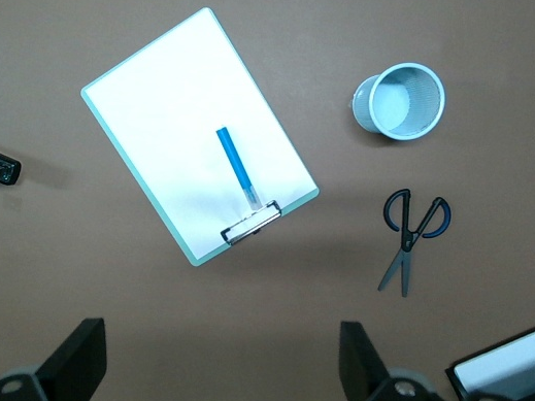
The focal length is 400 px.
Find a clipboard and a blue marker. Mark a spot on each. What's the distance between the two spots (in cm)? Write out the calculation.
Clipboard: pixel (162, 104), depth ≈ 57.3 cm
Blue marker: pixel (254, 200), depth ≈ 58.4 cm
Offset across the image ≈ 19.1 cm
Depth offset = 58.4 − 57.3 = 1.1 cm
Distance = √(offset across the image² + depth offset²) = √(19.1² + 1.1²) = 19.1 cm
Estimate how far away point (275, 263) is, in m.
0.603
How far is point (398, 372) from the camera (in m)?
0.620
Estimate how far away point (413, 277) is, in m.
0.600
